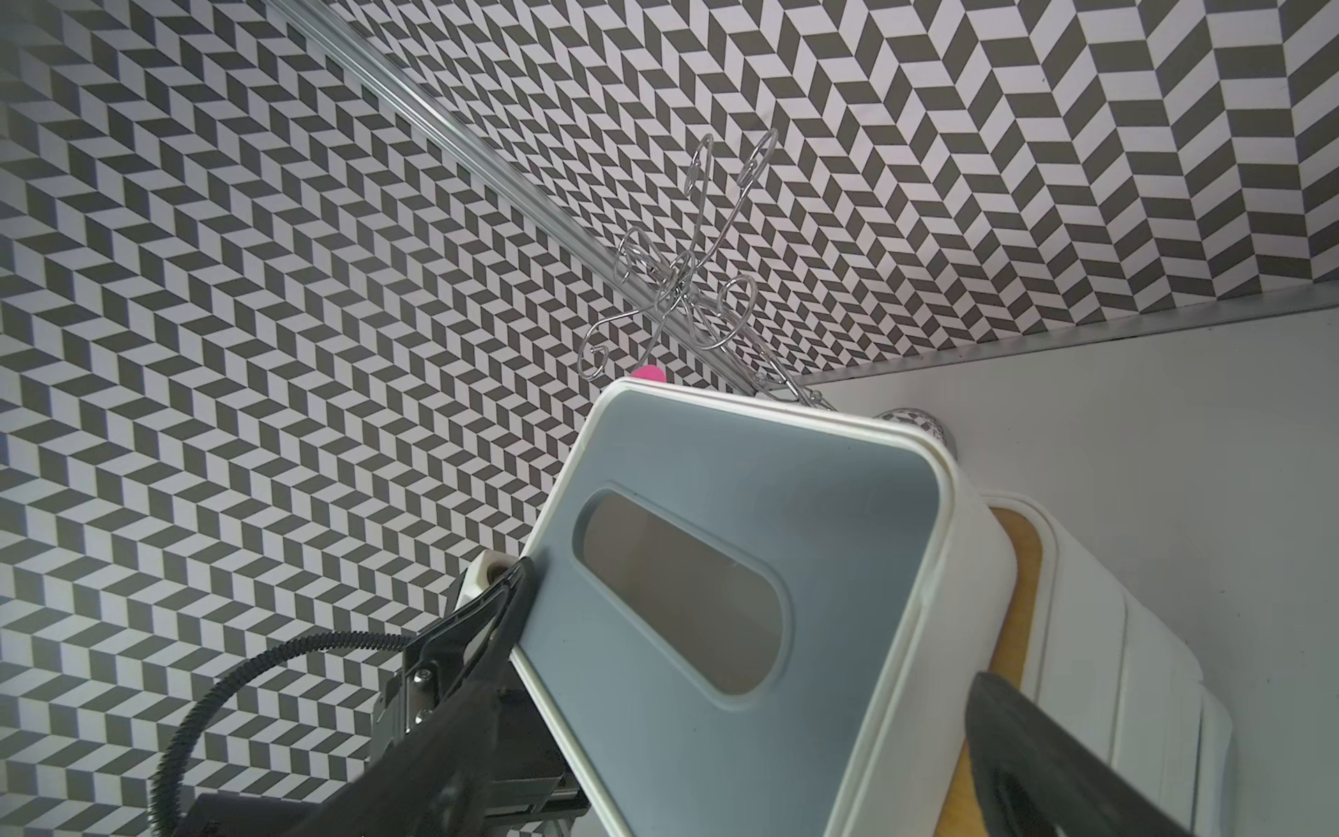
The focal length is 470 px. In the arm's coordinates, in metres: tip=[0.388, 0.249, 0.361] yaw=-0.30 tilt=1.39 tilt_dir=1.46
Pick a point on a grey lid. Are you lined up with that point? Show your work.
Grey lid: at (820, 507)
Where the gripper would land if lowered straight down: (827, 749)
Error right in the picture ~ 0.019 m
Error up in the picture ~ 0.051 m
Picture right, in the arm's axes = (cos(yaw), sin(yaw)) = (cos(-0.30), sin(-0.30)) = (0.955, -0.296)
Picture up, in the arm's axes = (-sin(yaw), cos(yaw)) = (0.296, 0.955)
Move = error right * picture right + error up * picture up = 0.019 * (0.955, -0.296) + 0.051 * (0.296, 0.955) = (0.033, 0.043) m
Goal = tip + move = (0.388, 0.249) + (0.033, 0.043) = (0.421, 0.292) m
Length of the move = sqrt(0.033**2 + 0.043**2) = 0.054 m
Lined up (within 0.02 m)? 0.054 >= 0.02, so no
